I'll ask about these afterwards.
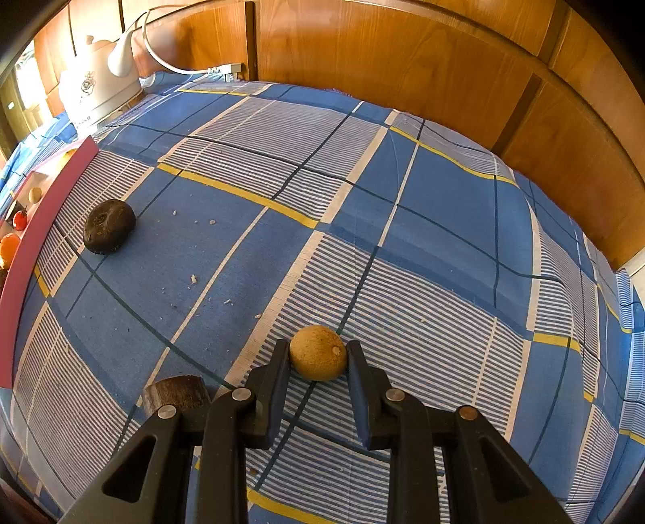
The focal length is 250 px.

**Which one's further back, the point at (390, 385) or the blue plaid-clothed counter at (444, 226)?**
The blue plaid-clothed counter at (444, 226).

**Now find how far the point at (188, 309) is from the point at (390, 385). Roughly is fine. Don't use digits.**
Four inches.

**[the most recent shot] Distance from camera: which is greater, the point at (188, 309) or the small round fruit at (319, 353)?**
The point at (188, 309).

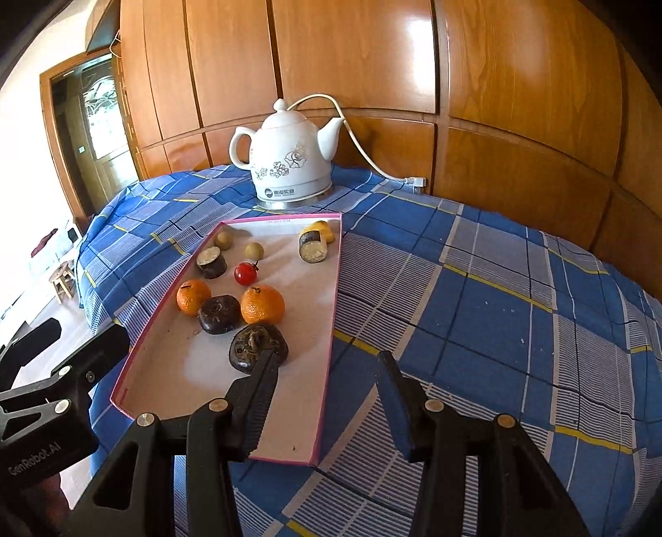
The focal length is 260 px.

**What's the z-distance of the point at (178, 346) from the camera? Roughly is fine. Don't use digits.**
Nine inches.

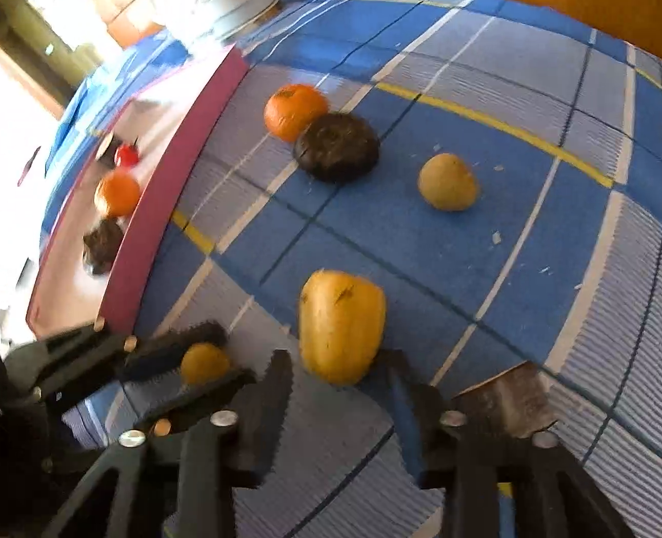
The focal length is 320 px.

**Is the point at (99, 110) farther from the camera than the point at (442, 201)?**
Yes.

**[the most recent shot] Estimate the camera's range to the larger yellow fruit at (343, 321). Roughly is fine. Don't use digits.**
Four inches.

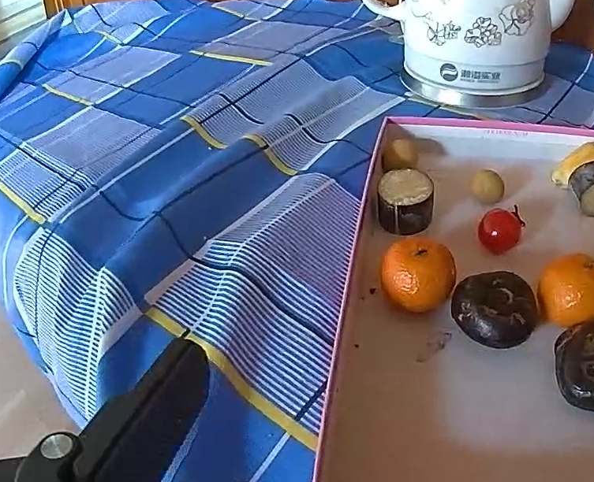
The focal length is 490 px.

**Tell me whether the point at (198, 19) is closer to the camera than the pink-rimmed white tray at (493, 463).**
No.

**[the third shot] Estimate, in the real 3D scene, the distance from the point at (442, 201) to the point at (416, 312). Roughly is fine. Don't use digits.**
Two inches.

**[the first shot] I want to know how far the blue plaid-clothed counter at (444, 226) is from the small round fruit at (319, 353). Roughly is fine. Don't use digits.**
Five inches.

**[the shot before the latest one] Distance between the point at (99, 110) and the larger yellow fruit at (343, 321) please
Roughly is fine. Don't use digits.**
Thirty inches.

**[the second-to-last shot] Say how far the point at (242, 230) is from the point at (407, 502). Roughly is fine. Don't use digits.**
Six inches.

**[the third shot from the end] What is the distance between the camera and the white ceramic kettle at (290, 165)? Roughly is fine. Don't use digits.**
Fifteen inches.

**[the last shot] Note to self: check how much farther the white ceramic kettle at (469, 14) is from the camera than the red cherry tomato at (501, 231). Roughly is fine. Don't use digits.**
Four inches.

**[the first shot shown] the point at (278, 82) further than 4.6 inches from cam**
Yes.

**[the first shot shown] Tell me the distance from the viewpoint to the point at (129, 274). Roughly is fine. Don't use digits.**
Five inches.

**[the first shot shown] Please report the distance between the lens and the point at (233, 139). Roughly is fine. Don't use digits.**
Eight inches.

